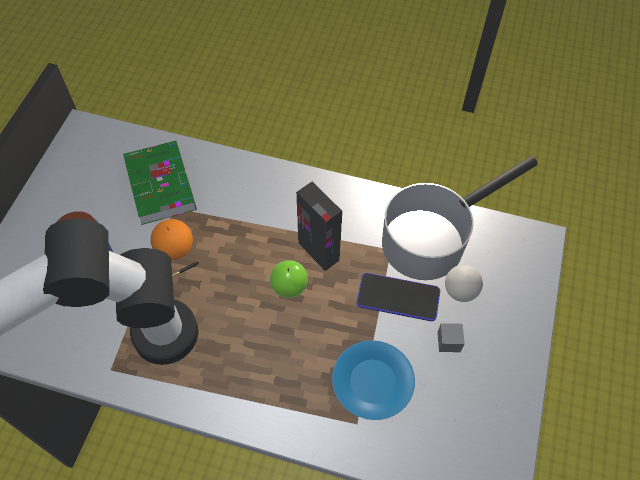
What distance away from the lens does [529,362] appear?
4.198ft

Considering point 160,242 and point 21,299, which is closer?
point 21,299

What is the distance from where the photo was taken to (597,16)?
3.109 metres

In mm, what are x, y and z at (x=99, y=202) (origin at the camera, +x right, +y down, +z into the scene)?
(-464, -79, 1456)

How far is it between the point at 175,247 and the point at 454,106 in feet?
5.914

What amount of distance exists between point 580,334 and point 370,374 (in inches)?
51.84

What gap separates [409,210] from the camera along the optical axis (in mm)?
1439

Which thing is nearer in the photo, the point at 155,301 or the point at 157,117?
the point at 155,301

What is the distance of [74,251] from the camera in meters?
0.995

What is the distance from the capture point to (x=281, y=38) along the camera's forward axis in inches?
119.17

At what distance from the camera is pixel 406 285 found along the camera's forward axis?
1.350 meters

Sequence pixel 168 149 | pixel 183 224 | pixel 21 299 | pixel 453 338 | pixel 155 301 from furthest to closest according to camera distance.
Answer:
pixel 168 149
pixel 183 224
pixel 453 338
pixel 155 301
pixel 21 299

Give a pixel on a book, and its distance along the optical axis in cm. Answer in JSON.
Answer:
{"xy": [159, 182], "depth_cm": 144.7}

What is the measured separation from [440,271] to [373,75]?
174.8 centimetres

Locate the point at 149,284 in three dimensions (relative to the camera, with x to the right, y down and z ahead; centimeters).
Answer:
(-26.9, 7.0, 109.3)

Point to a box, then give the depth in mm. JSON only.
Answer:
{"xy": [319, 225], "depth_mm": 1253}

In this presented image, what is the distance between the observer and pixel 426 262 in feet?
4.266

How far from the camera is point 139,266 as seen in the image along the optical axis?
3.608 feet

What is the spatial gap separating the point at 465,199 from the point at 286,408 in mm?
524
